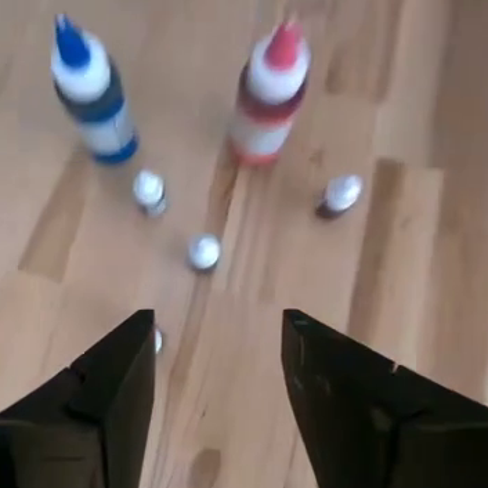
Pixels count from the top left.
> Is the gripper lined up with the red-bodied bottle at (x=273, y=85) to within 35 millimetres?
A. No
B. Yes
A. No
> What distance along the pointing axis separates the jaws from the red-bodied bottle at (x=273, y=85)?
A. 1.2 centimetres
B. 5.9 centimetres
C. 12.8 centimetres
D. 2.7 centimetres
C. 12.8 centimetres
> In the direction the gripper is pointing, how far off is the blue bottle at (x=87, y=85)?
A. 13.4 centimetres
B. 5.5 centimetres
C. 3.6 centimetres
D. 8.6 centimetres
A. 13.4 centimetres
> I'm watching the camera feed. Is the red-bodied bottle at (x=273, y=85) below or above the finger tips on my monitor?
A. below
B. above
B. above
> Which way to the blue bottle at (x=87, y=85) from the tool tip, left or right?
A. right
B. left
B. left
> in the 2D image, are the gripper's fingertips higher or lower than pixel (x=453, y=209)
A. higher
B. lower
B. lower
